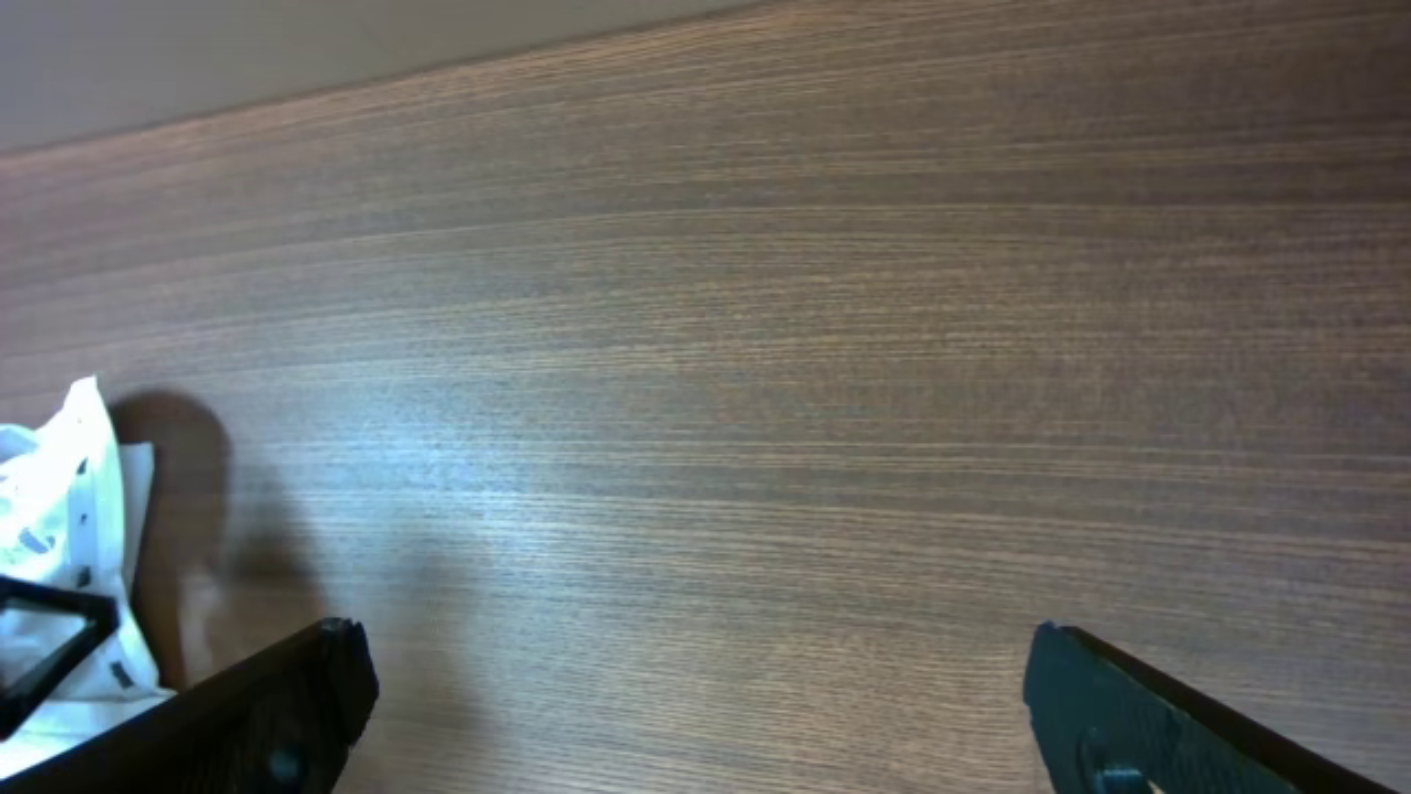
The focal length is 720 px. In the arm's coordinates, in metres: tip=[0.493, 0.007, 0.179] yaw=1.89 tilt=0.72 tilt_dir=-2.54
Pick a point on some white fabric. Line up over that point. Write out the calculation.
White fabric: at (71, 503)
Spot straight below the gripper: (820, 607)
Gap right in the picture ≈ -0.384 m
Gap up in the picture ≈ 0.046 m
Picture right, in the arm's axes = (cos(yaw), sin(yaw)) = (cos(1.89), sin(1.89)) = (-0.314, 0.949)
Picture up, in the arm's axes = (-sin(yaw), cos(yaw)) = (-0.949, -0.314)
Move = gap right × picture right + gap up × picture up = -0.384 × (-0.314, 0.949) + 0.046 × (-0.949, -0.314) = (0.077, -0.379) m
Goal = tip + move = (0.493, 0.007) + (0.077, -0.379) = (0.570, -0.372) m
Length of the move = √(0.077² + (-0.379)²) = 0.387 m
Lined up to begin with (within 0.02 m)? 0.387 ≥ 0.02, so no
